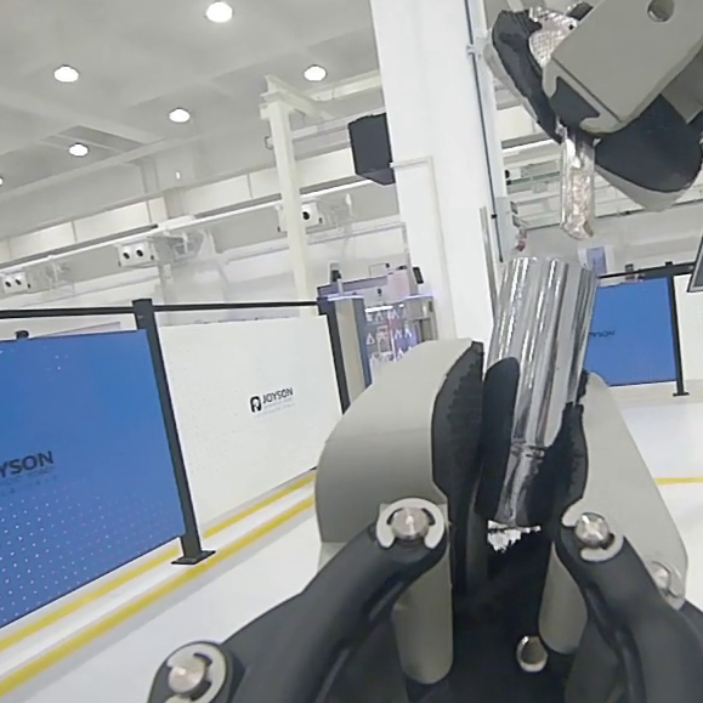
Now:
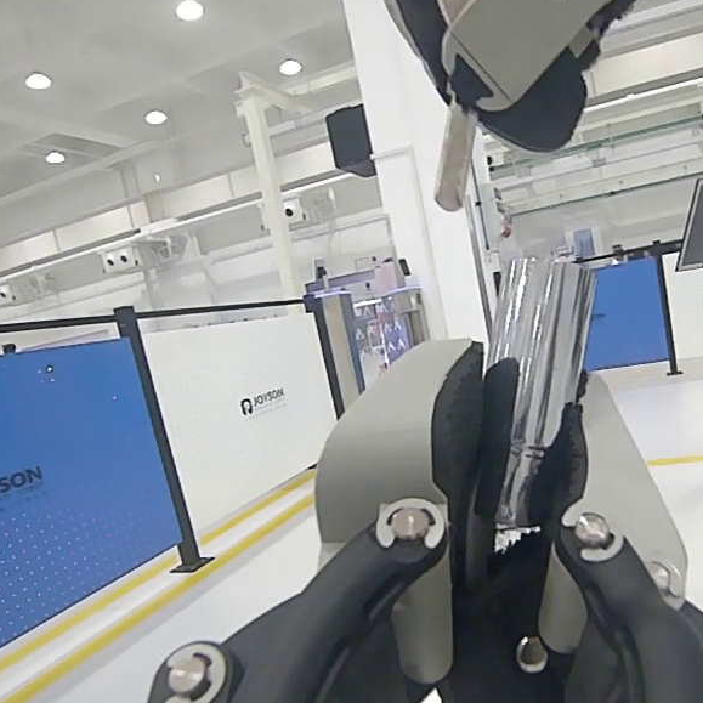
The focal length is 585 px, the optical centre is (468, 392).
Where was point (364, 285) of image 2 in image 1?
[376, 291]
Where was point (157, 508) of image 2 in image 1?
[162, 498]
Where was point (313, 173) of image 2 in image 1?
[333, 177]
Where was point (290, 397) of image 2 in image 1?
[299, 397]
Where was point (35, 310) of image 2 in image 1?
[49, 298]
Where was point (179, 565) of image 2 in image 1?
[180, 556]
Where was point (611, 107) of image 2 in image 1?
hidden
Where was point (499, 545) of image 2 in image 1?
moved
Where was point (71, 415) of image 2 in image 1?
[83, 403]
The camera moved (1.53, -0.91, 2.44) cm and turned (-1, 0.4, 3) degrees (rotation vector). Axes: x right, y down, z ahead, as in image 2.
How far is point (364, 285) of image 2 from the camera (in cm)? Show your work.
In image 1: (376, 291)
Lens distortion: small
Corrected for the turn = (376, 291) rotated by (1, -0.4, -3) degrees = (366, 285)
Shift in x = 366 - 364 = 2 px, too small to triangulate
Depth by eye ≈ 537.7 cm
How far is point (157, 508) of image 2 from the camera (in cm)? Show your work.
In image 1: (162, 498)
Lens distortion: small
Corrected for the turn = (162, 498) rotated by (1, -0.4, -3) degrees = (163, 504)
Shift in x = 163 - 157 = 6 px, too small to triangulate
Depth by eye ≈ 253.1 cm
